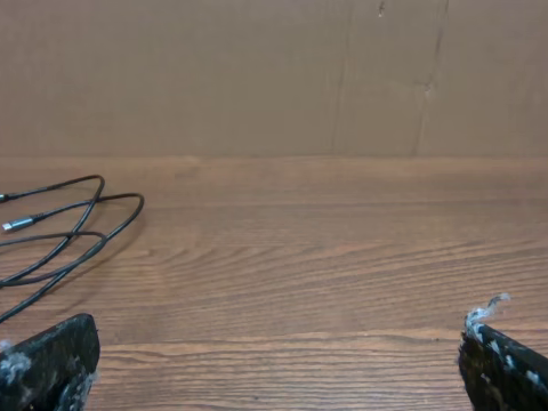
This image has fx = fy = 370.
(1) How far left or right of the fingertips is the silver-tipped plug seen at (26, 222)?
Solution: Should be 0.297 meters left.
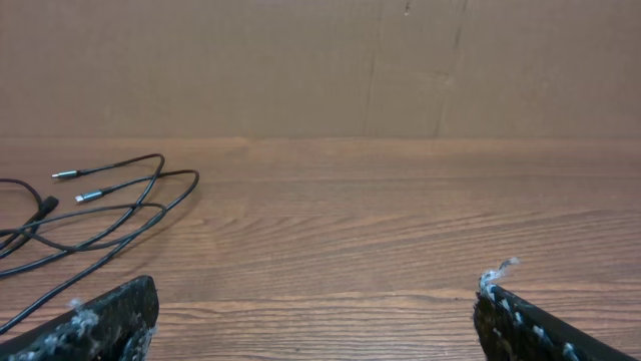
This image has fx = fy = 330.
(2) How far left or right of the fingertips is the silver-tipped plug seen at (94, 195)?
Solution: Should be 0.297 meters left.
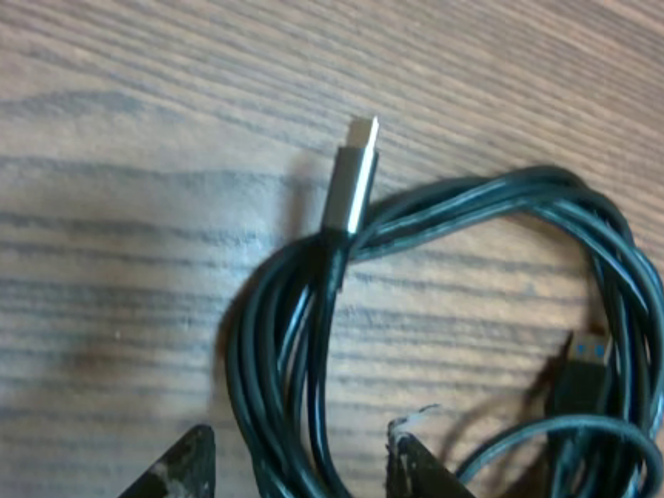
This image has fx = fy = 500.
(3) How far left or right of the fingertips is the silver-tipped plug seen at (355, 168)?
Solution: Should be 0.012 meters right.
